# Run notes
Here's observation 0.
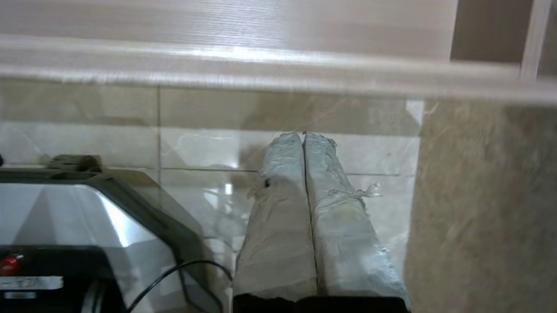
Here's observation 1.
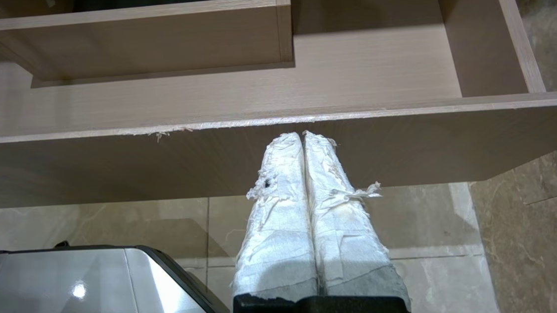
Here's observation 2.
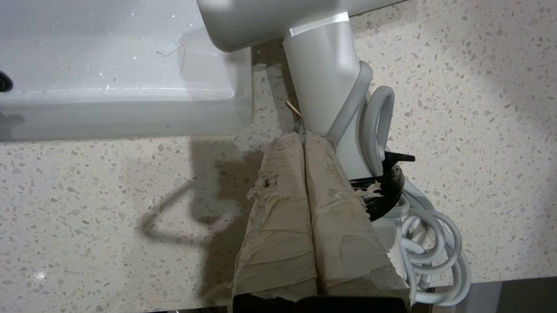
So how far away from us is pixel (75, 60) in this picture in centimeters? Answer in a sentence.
It's roughly 29.9cm from the lens.

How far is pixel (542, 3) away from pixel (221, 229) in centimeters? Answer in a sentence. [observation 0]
The distance is about 61.7cm.

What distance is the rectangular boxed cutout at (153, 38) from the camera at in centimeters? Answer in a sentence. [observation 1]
That's 42.7cm.

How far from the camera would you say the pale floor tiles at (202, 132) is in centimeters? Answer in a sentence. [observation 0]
That's 61.7cm.

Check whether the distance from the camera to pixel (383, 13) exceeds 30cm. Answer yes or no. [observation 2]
No.

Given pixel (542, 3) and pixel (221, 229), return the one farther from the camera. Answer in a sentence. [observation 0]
Pixel (221, 229) is the farther one.

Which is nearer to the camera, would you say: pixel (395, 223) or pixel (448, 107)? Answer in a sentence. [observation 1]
I'd say pixel (448, 107).

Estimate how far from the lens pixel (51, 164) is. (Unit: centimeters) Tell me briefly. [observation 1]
29.7cm from the camera.

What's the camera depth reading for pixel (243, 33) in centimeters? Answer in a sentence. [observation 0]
The camera is 37.4cm from pixel (243, 33).

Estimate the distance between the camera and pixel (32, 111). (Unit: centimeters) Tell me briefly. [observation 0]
58.4cm or so.

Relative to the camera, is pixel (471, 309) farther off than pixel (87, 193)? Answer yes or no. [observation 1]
Yes.

